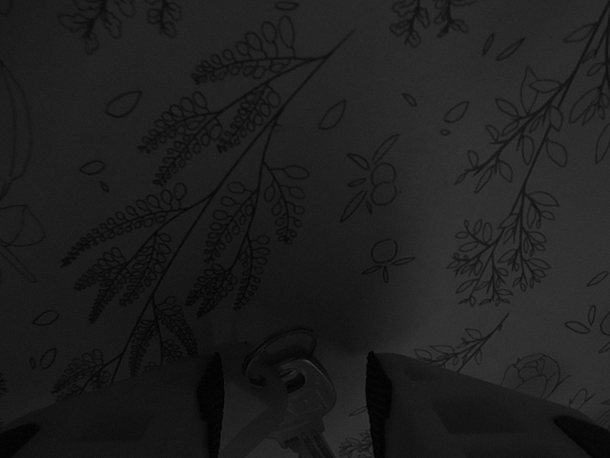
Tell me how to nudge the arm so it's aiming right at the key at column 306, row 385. 0.3 centimeters to the right and 0.9 centimeters down
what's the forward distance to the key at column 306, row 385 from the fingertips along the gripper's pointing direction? About 0.5 centimeters
